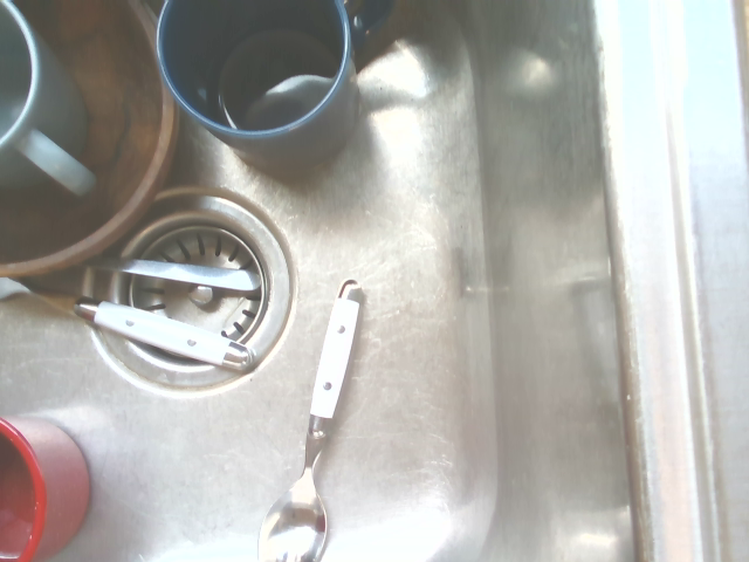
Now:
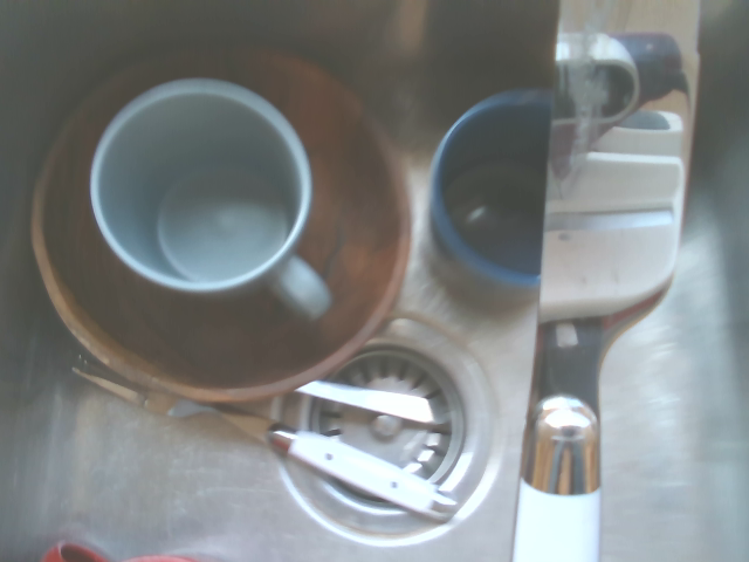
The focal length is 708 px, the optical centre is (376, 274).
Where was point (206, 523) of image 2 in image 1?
[30, 391]
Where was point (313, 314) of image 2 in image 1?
[72, 188]
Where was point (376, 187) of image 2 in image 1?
[149, 68]
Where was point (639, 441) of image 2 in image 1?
[421, 286]
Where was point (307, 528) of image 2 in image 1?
[121, 387]
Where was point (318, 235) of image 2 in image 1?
[108, 121]
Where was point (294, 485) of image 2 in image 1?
[107, 352]
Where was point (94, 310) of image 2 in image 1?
out of view
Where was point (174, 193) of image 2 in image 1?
out of view
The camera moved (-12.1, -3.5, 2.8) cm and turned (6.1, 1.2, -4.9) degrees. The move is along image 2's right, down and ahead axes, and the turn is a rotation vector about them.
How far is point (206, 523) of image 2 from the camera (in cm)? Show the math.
Same point in image 1: (30, 391)
Lens distortion: small
With the camera's turn undone = (30, 391) rotated by (-6.1, -1.2, 4.9) degrees = (-9, 440)
Parallax in x = -9 - 206 = -215 px
Pixels from centre = -9 - 376 = -385 px
Depth = (focal length · move right - pixels from centre · move ahead) / parallax = (708 · (-12.1) - (-385) · 2.8) / (-215) = (-8566.8 - (-1078)) / (-215) = -7488.8 / (-215) = 34.8 cm
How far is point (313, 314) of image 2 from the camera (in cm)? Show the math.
Same point in image 1: (72, 188)
Lens distortion: small
With the camera's turn undone = (72, 188) rotated by (-6.1, -1.2, 4.9) degrees = (62, 237)
Parallax in x = 62 - 313 = -251 px
Pixels from centre = 62 - 376 = -314 px
Depth = (focal length · move right - pixels from centre · move ahead) / parallax = (708 · (-12.1) - (-314) · 2.8) / (-251) = (-8566.8 - (-879.2)) / (-251) = -7687.6 / (-251) = 30.6 cm
